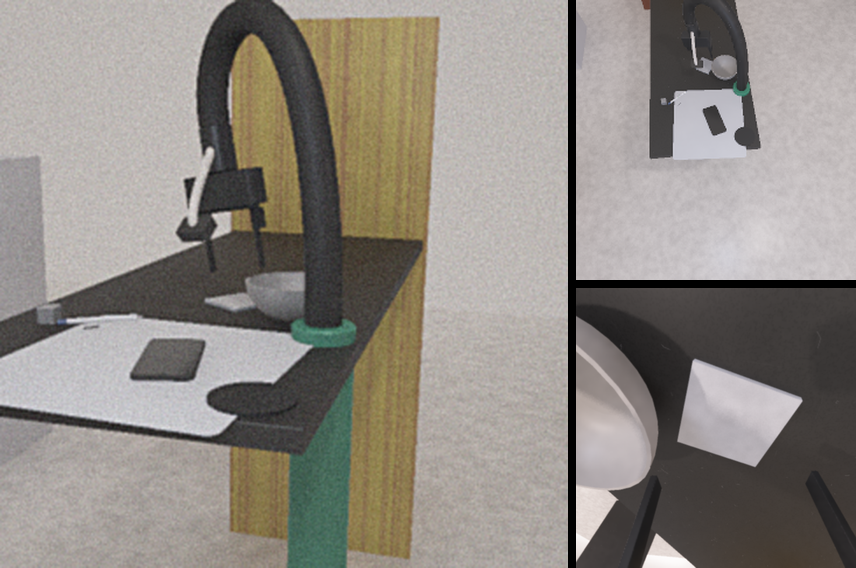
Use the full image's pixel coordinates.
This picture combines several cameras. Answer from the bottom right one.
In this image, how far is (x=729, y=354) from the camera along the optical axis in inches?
4.70

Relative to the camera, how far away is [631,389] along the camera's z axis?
0.303ft

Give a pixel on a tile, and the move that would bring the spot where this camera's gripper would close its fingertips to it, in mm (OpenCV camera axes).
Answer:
[733,413], offset (2, -45, 29)

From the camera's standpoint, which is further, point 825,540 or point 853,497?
point 825,540

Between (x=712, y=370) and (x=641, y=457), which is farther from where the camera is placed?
(x=641, y=457)

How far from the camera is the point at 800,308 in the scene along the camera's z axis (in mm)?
96

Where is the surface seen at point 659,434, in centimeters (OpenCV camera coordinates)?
(-5.8, 0.7, 18.1)

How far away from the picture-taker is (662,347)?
12.5 cm

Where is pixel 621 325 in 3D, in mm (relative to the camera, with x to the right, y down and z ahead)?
(-64, -70, 121)

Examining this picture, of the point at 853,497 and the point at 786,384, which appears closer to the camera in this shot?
the point at 786,384

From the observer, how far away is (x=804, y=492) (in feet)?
0.66

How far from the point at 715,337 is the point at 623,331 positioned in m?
0.06

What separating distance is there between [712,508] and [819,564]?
0.26 m

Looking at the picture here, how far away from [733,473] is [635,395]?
142mm

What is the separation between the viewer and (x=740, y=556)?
0.38 m

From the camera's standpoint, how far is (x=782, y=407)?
131 millimetres

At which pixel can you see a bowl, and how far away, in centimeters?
(588, 406), 16.9 centimeters

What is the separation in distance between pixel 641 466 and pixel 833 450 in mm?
168

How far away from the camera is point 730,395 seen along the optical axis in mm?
133
